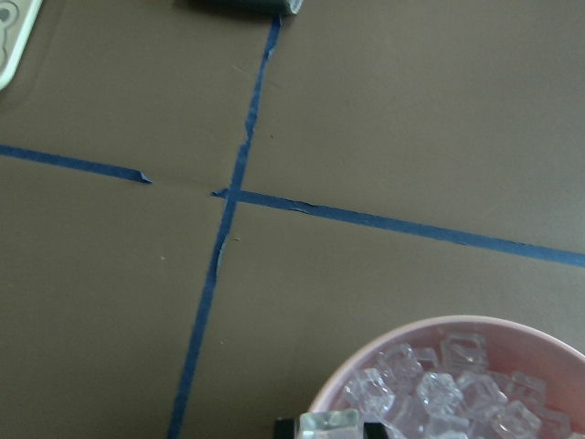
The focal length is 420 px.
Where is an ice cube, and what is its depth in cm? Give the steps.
Pixel: (463, 351)
Endpoints: (441, 354), (486, 351)
Size in the image = sqrt((486 - 441)^2 + (354 - 351)^2) = 45 px
True size: about 2.8 cm
Distance from the camera = focal length * true size / size in the image = 420 * 2.8 / 45 = 26.1 cm
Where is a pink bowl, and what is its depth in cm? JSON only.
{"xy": [518, 347], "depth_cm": 25.3}
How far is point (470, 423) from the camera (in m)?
0.258
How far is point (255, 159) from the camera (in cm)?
37.1
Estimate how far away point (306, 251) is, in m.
0.348
